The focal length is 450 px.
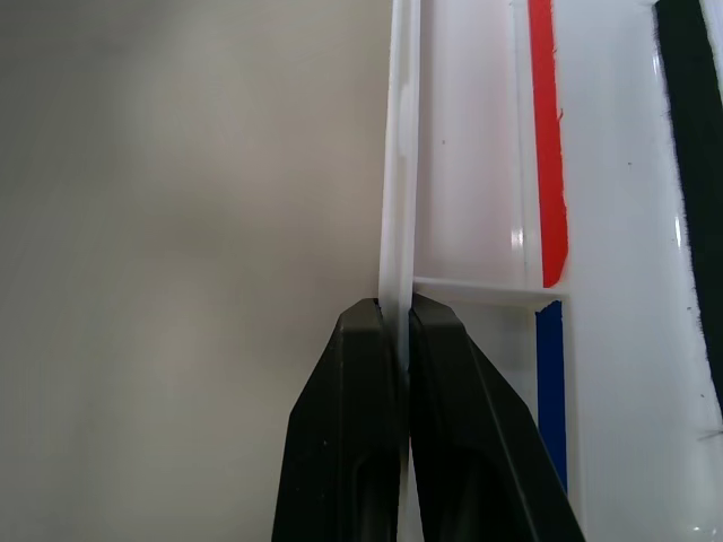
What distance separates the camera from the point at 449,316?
78mm

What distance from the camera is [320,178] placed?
11.3 centimetres

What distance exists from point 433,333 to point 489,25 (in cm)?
10.0

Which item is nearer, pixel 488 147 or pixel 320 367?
pixel 320 367

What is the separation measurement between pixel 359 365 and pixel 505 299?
52 millimetres

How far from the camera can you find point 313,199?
0.112 m

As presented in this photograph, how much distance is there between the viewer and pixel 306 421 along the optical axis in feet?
0.208

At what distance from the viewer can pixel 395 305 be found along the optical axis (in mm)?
86

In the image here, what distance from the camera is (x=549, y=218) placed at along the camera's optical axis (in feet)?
0.378

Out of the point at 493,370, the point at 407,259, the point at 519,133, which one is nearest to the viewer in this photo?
the point at 493,370

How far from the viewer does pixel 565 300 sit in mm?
107

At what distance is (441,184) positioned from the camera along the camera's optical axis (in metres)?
0.111

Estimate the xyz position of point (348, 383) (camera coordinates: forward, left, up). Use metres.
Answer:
(0.064, 0.001, -0.016)

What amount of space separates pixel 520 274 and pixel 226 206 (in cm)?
7.3

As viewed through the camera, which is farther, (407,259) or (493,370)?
(407,259)

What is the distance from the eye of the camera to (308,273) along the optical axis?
0.106 meters

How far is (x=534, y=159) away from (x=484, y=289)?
43mm

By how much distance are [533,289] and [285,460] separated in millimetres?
70

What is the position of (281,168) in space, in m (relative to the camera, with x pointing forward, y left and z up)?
(0.114, 0.019, 0.026)

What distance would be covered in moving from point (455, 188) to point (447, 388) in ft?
0.199

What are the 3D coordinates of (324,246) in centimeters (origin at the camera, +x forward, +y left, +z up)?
(10.9, 0.7, 0.6)

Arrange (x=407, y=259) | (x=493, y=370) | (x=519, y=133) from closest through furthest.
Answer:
(x=493, y=370) → (x=407, y=259) → (x=519, y=133)
